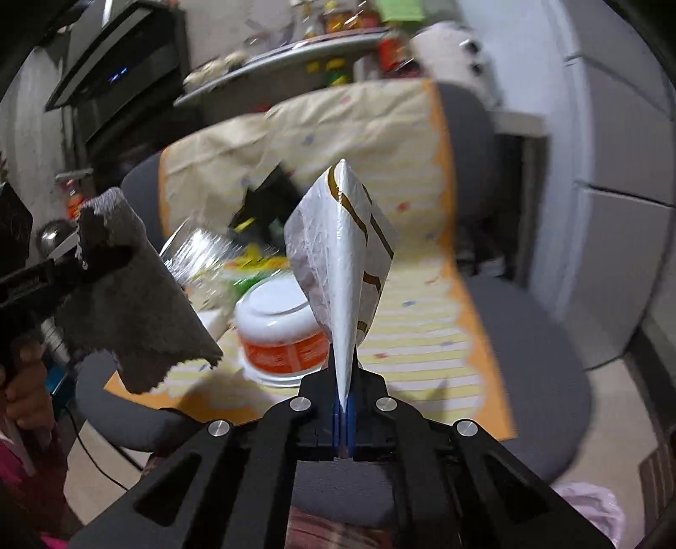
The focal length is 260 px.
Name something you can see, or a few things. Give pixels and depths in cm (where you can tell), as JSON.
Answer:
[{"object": "round grey table", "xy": [527, 350], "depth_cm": 23.8}, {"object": "dark appliance", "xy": [123, 63]}]

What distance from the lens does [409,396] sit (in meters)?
0.24

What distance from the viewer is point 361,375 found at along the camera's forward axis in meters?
0.09

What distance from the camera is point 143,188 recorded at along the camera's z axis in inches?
17.85

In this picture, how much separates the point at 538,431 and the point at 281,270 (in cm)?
34.4

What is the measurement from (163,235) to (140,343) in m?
0.42

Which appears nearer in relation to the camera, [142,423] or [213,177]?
[142,423]

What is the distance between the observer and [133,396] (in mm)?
269

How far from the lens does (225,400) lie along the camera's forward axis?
9.90 inches

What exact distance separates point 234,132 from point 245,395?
449 mm

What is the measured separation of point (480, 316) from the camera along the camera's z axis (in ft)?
1.02

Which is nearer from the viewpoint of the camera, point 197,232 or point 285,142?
point 285,142

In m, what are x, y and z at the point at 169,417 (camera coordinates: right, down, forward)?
(-0.207, 0.156, 0.236)

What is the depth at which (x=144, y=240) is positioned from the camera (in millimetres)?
149

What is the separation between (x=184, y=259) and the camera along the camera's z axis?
1.330ft

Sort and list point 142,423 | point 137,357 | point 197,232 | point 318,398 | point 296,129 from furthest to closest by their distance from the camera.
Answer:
point 197,232 > point 296,129 > point 142,423 > point 137,357 > point 318,398

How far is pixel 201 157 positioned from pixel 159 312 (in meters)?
0.40

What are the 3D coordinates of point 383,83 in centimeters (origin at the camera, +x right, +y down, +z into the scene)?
(7.7, -36.3, 35.2)
